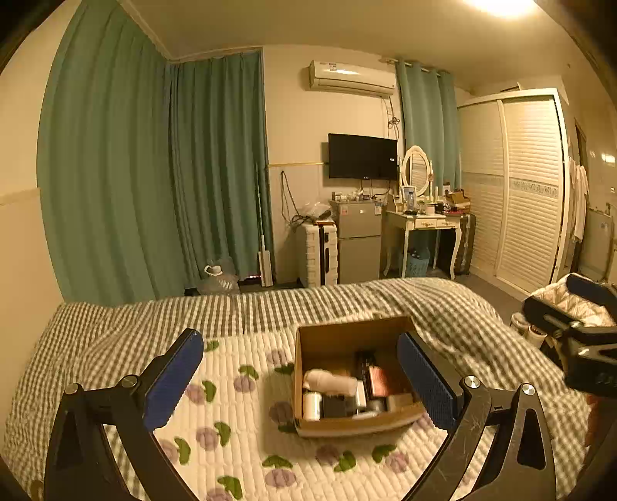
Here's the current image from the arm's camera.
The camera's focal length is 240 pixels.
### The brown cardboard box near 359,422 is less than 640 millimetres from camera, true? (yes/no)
Yes

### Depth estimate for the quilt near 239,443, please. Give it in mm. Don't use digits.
Two hundred ninety-four millimetres

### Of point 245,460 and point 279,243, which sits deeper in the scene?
Point 279,243

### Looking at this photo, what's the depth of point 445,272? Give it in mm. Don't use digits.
Two thousand two hundred seventy-five millimetres

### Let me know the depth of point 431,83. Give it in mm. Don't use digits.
One thousand eight hundred nine millimetres

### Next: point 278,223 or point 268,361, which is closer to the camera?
Point 268,361

